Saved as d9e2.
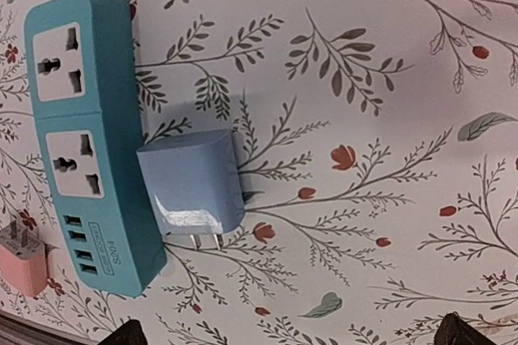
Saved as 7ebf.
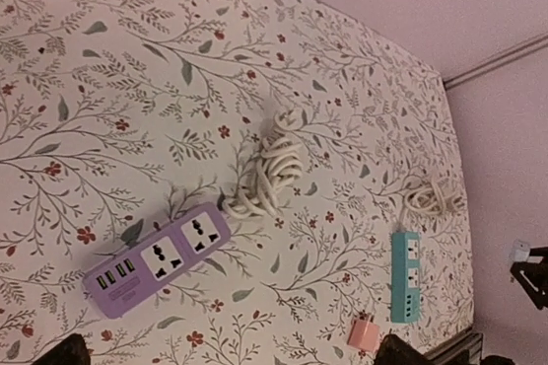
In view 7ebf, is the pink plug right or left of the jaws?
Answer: Right
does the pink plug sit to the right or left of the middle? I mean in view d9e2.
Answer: Left
